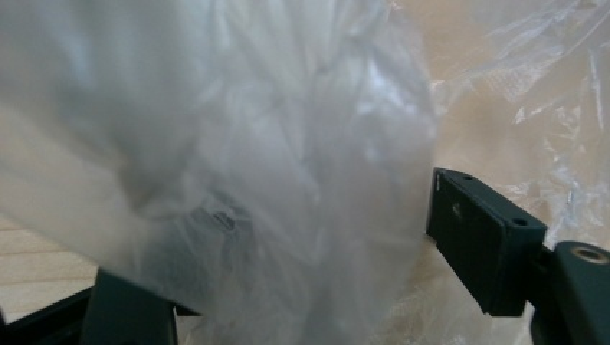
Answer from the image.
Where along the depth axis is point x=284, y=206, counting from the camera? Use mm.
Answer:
94 millimeters.
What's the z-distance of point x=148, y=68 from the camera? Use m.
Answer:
0.118 meters.
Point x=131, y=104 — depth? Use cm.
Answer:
10.9 centimeters.
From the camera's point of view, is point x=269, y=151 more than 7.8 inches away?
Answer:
Nope.
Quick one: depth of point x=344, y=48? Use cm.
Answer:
13.8 centimeters.
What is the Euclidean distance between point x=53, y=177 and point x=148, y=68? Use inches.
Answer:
2.0 inches.
